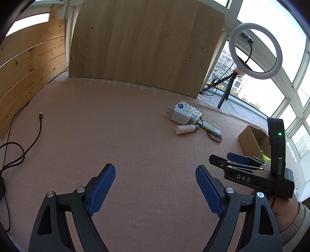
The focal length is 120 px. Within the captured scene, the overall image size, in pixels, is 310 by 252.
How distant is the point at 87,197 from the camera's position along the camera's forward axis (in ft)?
0.20

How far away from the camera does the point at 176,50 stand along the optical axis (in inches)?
13.60

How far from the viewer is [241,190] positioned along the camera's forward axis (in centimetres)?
21.9

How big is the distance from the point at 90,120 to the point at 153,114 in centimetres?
16.4

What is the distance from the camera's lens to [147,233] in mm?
135

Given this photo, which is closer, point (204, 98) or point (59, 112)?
point (59, 112)

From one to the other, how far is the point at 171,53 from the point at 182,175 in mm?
384

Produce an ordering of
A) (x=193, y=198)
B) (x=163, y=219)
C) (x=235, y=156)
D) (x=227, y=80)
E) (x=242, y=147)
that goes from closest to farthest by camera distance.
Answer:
(x=163, y=219)
(x=193, y=198)
(x=235, y=156)
(x=242, y=147)
(x=227, y=80)

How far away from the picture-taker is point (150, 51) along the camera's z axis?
0.34 m

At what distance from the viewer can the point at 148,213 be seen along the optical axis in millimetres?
158

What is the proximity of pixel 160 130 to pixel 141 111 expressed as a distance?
0.08 m

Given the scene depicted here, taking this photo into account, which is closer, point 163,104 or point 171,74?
point 163,104

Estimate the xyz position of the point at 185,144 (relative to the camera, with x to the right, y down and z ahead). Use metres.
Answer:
(0.071, 0.030, 0.276)

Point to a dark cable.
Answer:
(40,124)

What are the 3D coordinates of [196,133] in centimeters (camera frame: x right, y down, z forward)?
(11.1, 0.4, 31.4)

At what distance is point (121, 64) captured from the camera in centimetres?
36.6

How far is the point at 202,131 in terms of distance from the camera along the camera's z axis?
32.5cm

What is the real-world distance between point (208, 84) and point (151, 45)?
327 mm
